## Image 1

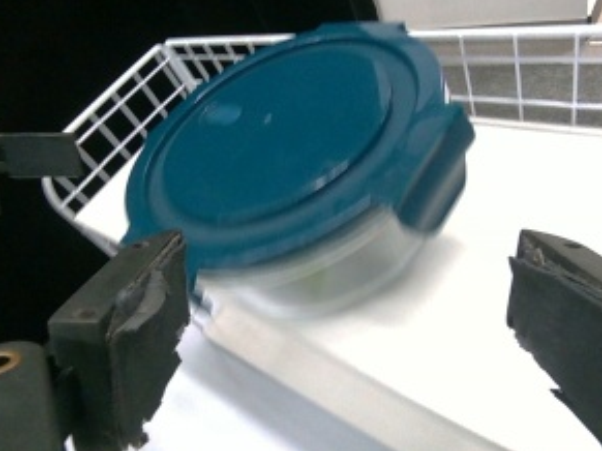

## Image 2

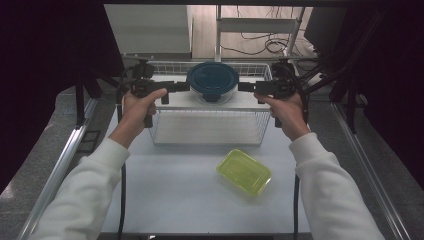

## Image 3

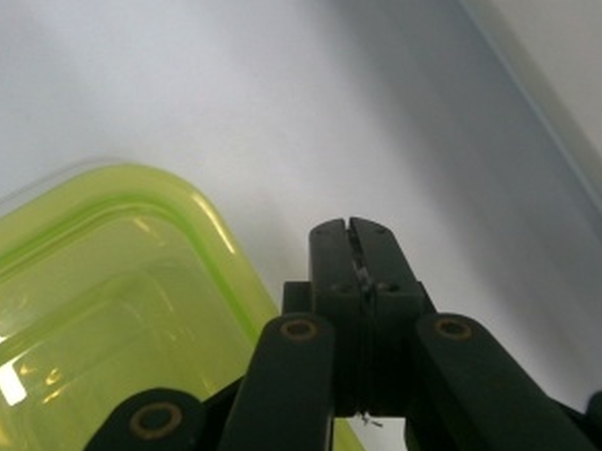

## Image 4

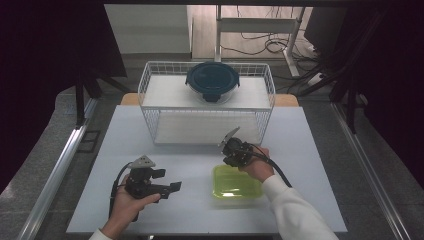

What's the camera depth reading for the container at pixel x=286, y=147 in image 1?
183mm
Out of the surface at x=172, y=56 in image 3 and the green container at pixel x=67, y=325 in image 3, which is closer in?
the green container at pixel x=67, y=325 in image 3
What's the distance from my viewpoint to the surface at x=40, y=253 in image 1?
1208mm
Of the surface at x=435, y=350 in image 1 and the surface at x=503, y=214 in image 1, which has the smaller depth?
the surface at x=435, y=350 in image 1
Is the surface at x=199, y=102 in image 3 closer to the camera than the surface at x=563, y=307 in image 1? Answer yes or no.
no
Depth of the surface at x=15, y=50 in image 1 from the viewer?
1040mm
